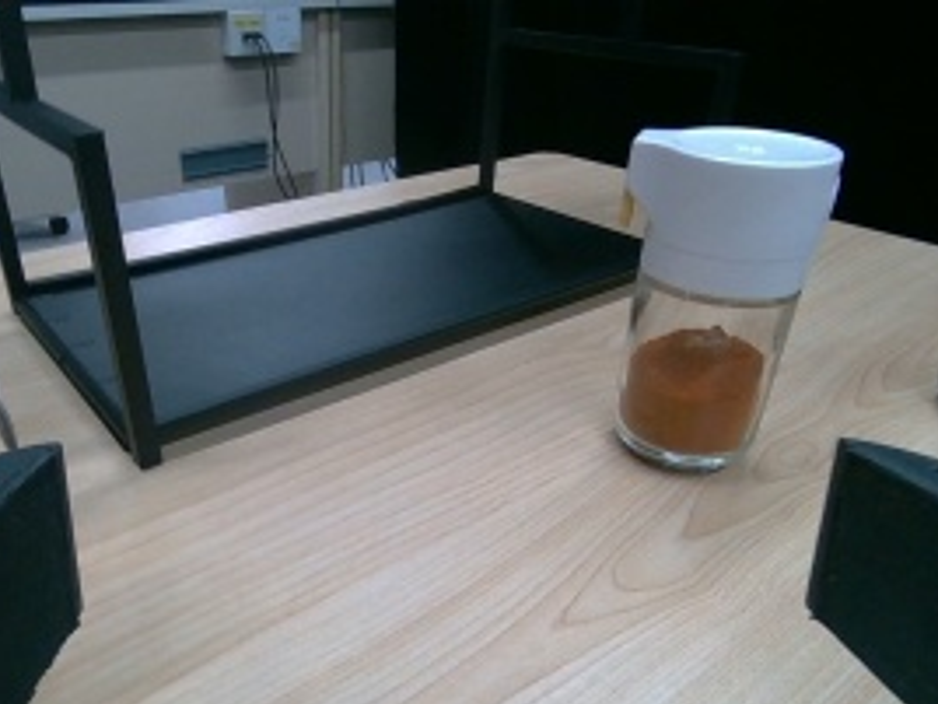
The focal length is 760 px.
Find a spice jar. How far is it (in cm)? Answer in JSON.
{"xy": [733, 187], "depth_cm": 26.2}
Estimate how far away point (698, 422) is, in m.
0.315
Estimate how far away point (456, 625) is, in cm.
25.8
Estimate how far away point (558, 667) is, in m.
0.243
